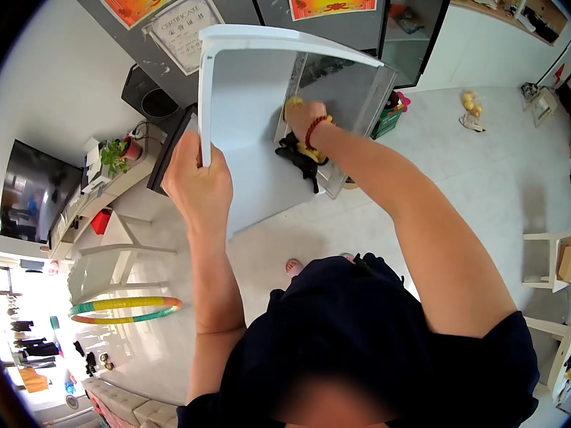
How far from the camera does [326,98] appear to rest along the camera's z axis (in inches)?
28.89

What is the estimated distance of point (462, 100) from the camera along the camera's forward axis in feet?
4.11

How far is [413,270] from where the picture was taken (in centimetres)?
19.4

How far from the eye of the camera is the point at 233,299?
1.023 ft

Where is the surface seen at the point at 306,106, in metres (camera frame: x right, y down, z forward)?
(0.038, -0.212, 0.397)

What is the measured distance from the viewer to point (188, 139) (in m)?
0.20

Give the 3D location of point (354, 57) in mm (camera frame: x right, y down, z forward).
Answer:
(83, -201, 219)

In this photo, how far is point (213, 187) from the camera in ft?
0.72

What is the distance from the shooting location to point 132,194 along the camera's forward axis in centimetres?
162.3

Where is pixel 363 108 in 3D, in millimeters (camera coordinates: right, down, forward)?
(133, -185, 335)

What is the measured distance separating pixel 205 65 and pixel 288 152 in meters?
0.36

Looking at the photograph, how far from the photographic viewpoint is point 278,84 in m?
0.42

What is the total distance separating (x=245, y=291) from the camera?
149.0cm
